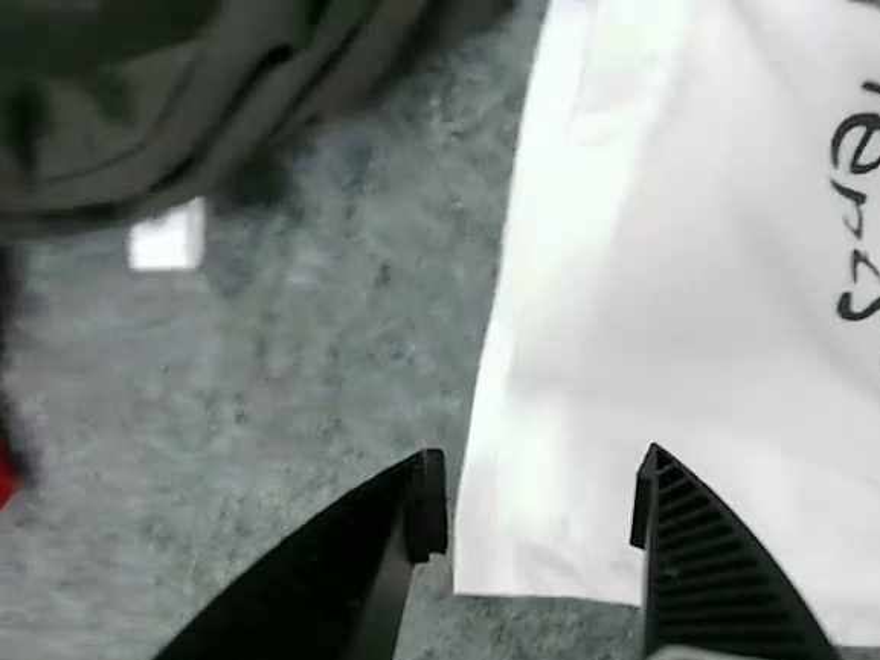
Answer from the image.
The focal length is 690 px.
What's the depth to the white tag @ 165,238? Roughly 127 mm.
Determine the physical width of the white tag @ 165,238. Roughly 11 mm.
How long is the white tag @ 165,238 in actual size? Roughly 15 mm.
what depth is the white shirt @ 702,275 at Roughly 152 mm.
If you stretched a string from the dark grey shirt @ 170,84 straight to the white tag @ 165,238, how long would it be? Roughly 30 mm.
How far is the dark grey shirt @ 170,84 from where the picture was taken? Roughly 107 mm.
